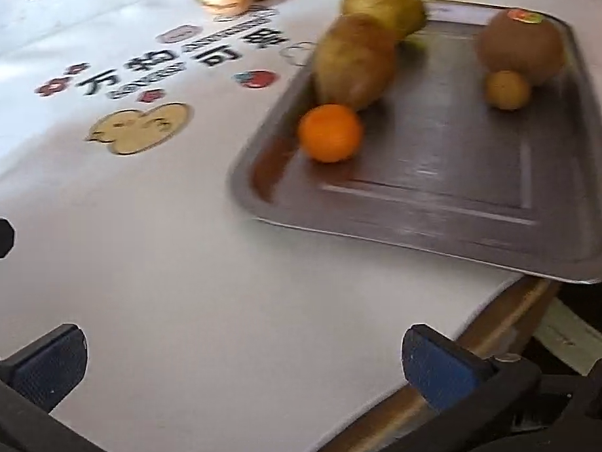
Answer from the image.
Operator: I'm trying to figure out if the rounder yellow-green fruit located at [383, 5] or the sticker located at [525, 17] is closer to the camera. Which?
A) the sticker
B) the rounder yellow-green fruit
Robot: A)
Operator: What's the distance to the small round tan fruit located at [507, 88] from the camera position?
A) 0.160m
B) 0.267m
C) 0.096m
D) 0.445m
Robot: B)
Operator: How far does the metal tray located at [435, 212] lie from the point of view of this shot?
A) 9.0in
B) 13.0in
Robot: A)
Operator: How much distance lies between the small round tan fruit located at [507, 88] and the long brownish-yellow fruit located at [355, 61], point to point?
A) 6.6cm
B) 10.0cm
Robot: B)
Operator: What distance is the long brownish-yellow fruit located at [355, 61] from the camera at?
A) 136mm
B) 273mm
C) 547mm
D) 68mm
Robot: B)
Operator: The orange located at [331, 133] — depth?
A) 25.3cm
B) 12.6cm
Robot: A)
